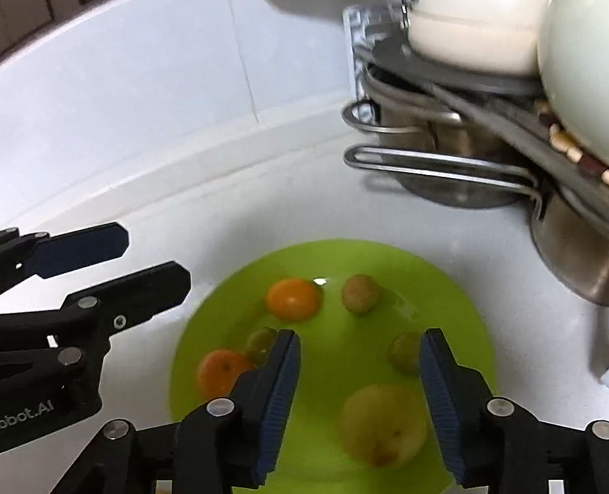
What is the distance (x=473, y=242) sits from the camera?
293mm

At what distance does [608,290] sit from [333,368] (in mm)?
218

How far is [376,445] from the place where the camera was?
15.8cm

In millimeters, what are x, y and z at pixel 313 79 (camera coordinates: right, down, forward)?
(6, -201, 407)

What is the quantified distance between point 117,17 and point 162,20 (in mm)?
52

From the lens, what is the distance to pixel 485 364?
199 millimetres

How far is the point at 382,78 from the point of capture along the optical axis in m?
0.30

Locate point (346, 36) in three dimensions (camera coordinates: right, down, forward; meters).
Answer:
(0.039, -0.228, 0.347)

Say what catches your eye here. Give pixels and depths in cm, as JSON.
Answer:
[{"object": "large yellow fruit", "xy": [384, 425], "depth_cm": 16.1}, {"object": "green plate", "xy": [331, 484], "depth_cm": 17.8}]

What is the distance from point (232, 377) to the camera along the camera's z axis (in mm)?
208

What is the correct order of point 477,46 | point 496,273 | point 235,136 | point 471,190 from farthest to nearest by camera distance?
point 235,136, point 471,190, point 496,273, point 477,46

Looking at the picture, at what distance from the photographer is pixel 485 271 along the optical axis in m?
0.27

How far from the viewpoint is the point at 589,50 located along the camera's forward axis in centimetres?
11.0

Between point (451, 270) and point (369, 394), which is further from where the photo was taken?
point (451, 270)

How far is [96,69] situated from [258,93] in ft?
0.65

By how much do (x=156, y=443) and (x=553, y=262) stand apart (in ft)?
0.96

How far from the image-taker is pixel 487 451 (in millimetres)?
64

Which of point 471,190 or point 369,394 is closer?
point 369,394
